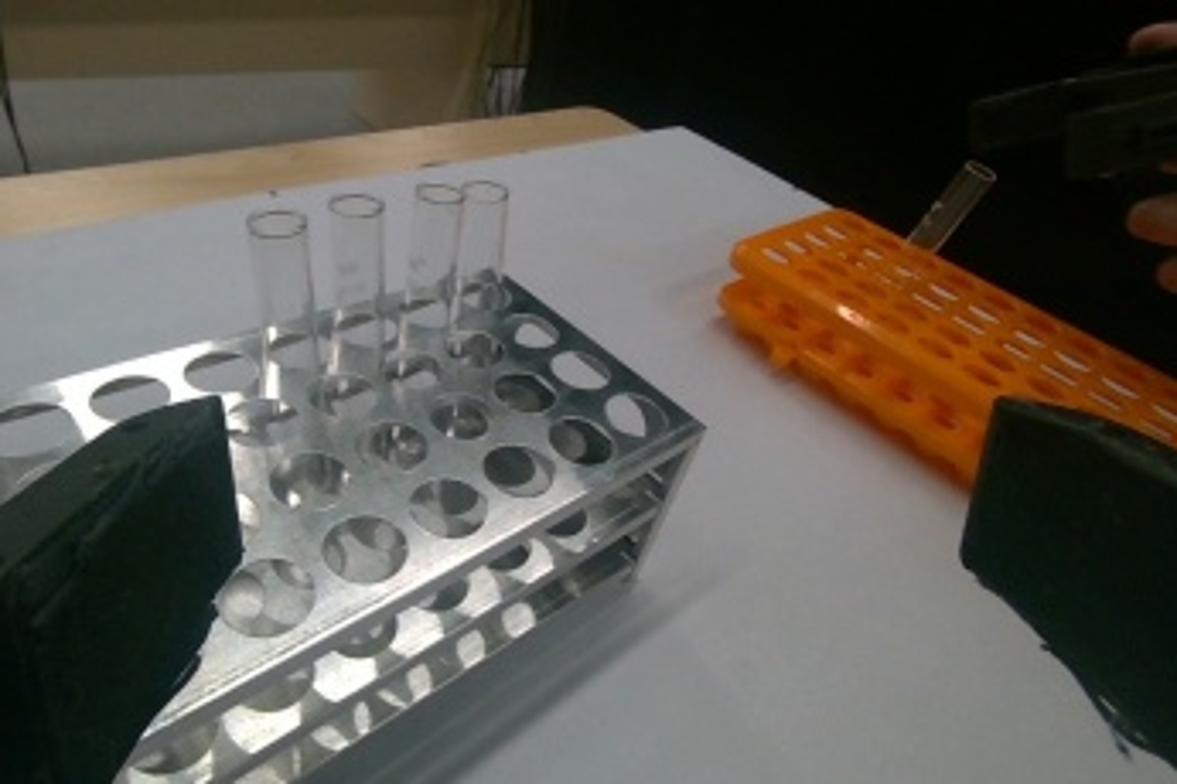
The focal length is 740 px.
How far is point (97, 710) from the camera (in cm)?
6.3
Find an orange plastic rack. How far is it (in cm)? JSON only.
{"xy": [916, 339], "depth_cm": 34.6}
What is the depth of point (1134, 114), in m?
0.305
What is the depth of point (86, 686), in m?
0.062
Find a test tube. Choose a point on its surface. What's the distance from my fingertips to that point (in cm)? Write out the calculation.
Where the fingertips would meet: at (587, 422), depth ≈ 11.2 cm
Test tube: at (274, 226), depth ≈ 19.0 cm
Forward = object depth - fingertip depth = 19.0 - 11.2 = 7.8 cm
Right of the fingertips ≈ -7.3 cm
Down from the fingertips ≈ -4.9 cm
Total distance = sqrt(forward^2 + right^2 + down^2) = sqrt(7.8^2 + (-7.3)^2 + (-4.9)^2) = 11.8 cm
